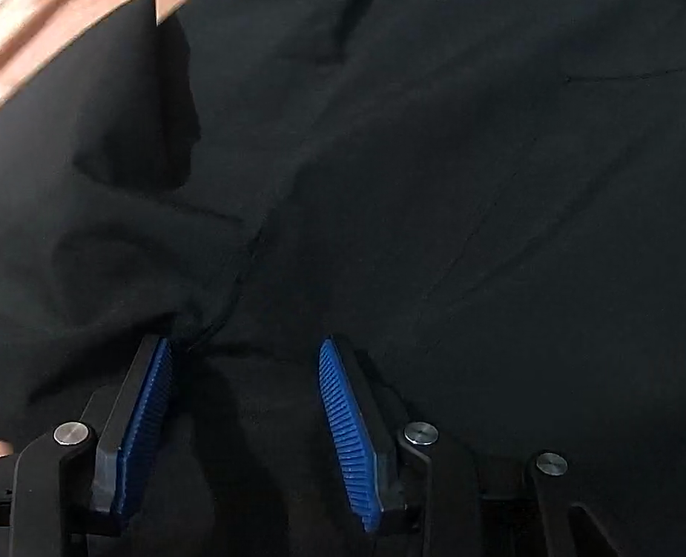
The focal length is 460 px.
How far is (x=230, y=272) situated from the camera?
115mm

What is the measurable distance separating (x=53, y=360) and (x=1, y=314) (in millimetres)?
31

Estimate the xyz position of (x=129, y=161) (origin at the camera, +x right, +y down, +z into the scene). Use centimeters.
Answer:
(-6.2, -3.4, 12.3)

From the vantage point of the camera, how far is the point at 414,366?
0.105 meters

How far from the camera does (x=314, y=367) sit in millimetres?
110

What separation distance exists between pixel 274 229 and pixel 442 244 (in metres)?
0.043

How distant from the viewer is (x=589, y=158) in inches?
4.59

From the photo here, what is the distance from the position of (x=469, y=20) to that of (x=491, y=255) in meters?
0.079

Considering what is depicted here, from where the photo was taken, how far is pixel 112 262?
111mm

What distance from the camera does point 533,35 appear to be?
125 millimetres

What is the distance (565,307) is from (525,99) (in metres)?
0.061

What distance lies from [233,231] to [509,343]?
7.4cm

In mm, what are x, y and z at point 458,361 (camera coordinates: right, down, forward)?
(27, 19, 103)

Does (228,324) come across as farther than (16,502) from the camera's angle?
Yes

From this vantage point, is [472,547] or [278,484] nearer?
[472,547]

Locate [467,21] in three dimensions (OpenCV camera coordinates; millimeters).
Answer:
(45, -81, 131)

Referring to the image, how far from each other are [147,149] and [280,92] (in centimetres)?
4.4

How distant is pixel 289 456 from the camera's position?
0.099 meters

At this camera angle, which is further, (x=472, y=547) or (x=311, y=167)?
(x=311, y=167)

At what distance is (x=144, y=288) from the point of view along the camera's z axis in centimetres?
11.1

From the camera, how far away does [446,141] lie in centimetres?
11.9
